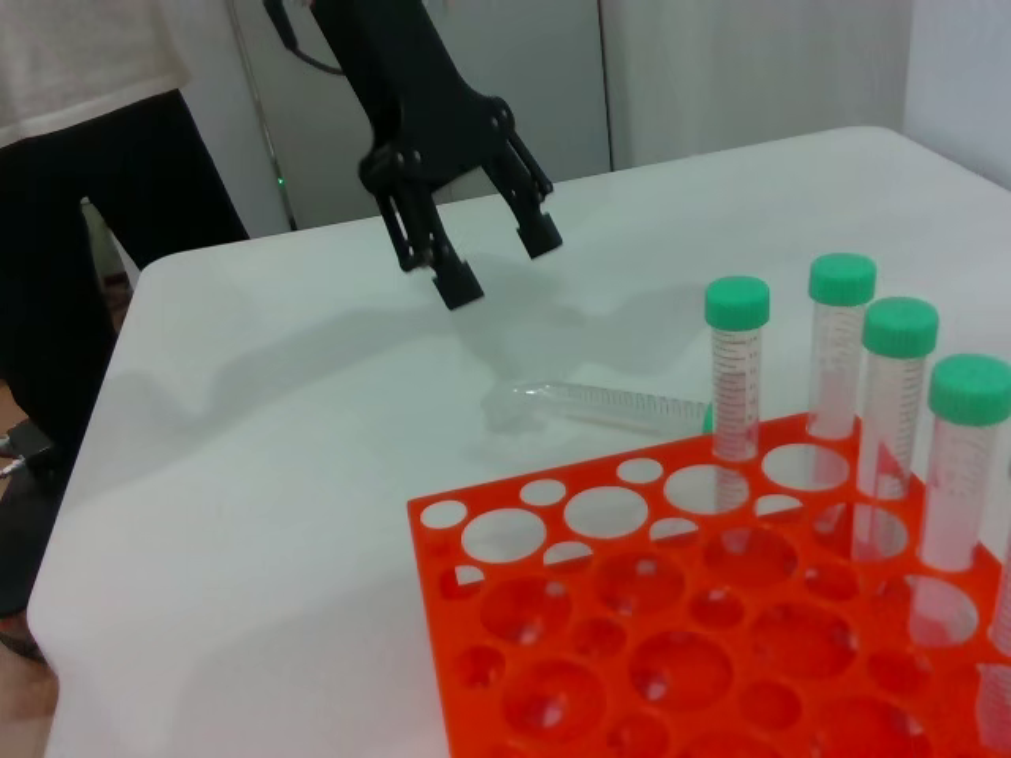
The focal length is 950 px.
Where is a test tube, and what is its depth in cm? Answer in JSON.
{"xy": [844, 277], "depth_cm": 30.4}
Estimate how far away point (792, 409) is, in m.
0.492
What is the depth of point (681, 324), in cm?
57.6
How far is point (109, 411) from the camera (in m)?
0.553
